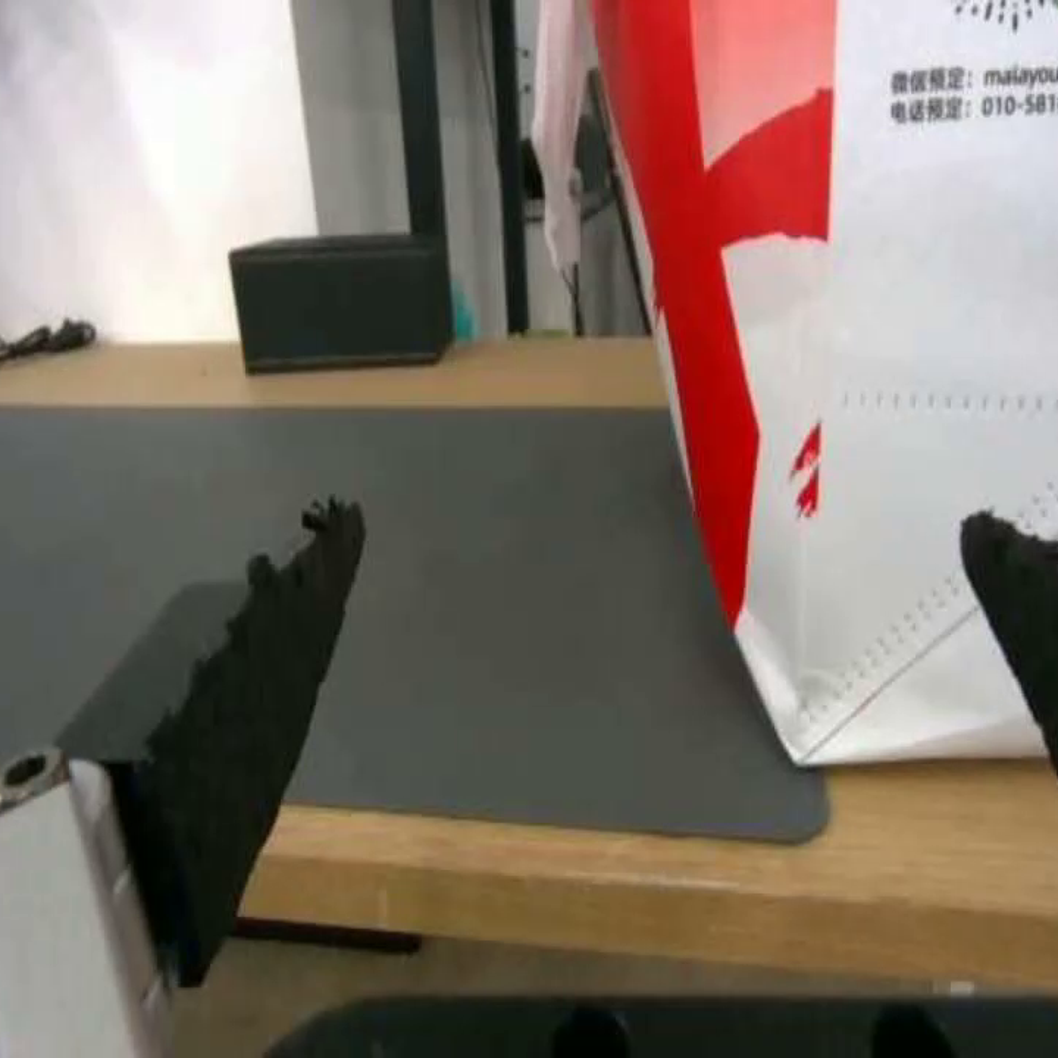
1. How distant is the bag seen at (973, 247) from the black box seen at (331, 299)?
Approx. 66.9 cm.
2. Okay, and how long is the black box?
Approx. 22.2 cm.
